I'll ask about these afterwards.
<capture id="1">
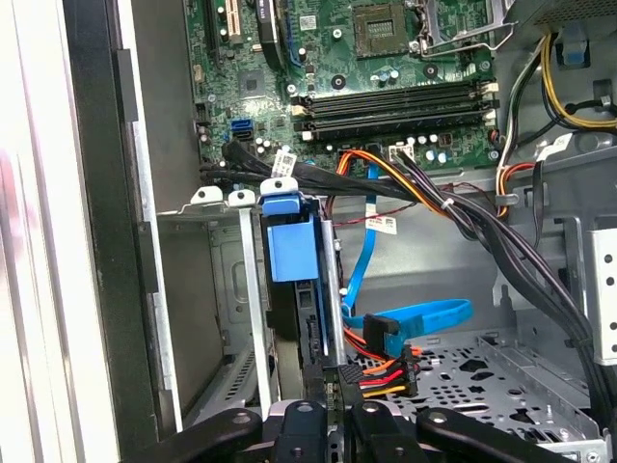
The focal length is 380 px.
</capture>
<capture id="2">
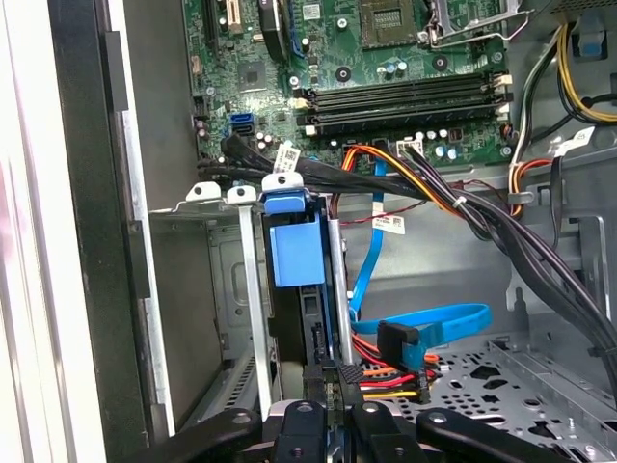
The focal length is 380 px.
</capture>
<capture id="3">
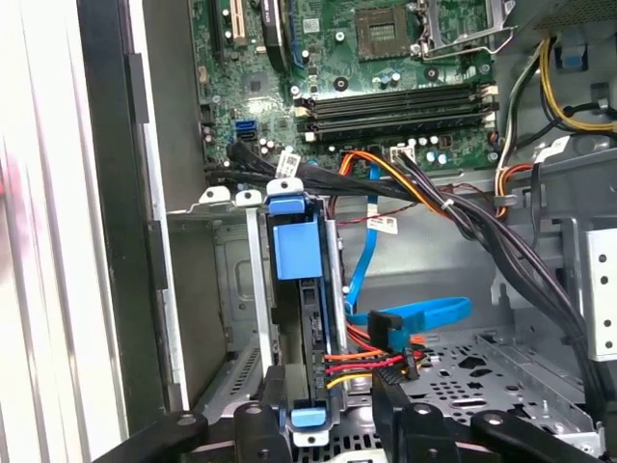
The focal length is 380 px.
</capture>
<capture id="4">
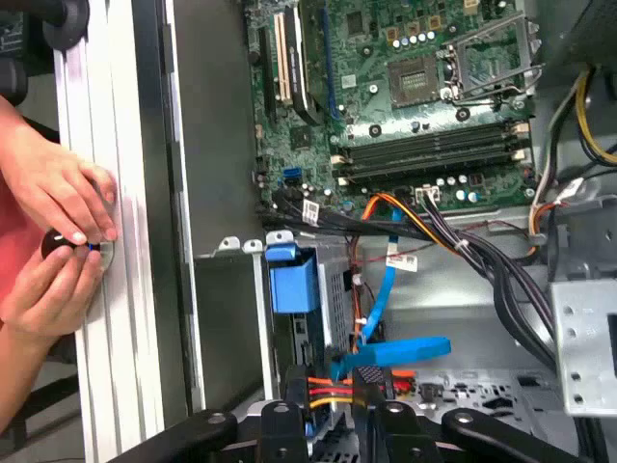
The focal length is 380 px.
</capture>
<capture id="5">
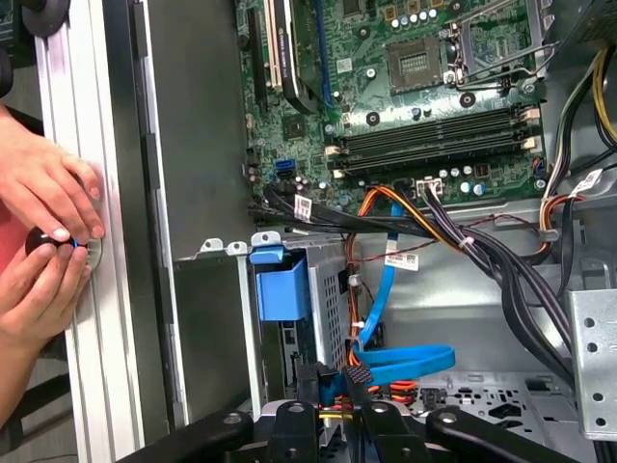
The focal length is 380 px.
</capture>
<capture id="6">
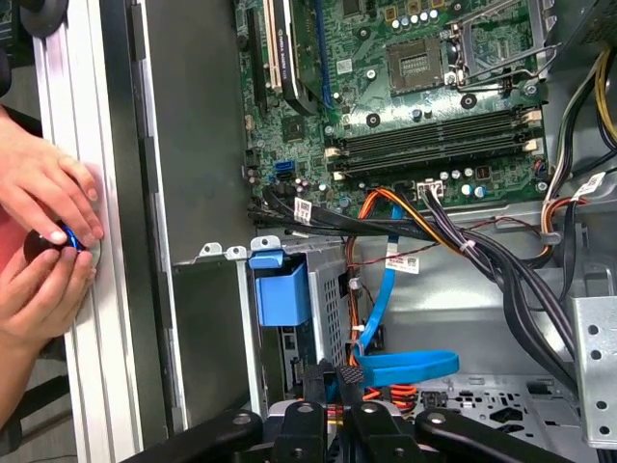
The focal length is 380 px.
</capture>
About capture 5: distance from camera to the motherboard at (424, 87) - 310 mm
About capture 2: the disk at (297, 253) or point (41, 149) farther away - Point (41, 149)
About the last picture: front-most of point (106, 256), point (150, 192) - Point (150, 192)
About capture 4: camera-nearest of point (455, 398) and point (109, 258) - Point (455, 398)
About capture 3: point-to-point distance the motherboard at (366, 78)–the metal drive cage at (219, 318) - 237 mm
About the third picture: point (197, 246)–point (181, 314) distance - 69 mm
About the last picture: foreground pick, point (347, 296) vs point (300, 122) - Point (347, 296)
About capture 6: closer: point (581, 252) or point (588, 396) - Point (588, 396)
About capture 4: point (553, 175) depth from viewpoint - 304 mm
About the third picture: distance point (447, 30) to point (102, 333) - 331 mm
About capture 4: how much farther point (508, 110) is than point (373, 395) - 190 mm
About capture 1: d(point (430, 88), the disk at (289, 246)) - 208 mm
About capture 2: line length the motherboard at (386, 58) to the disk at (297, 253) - 209 mm
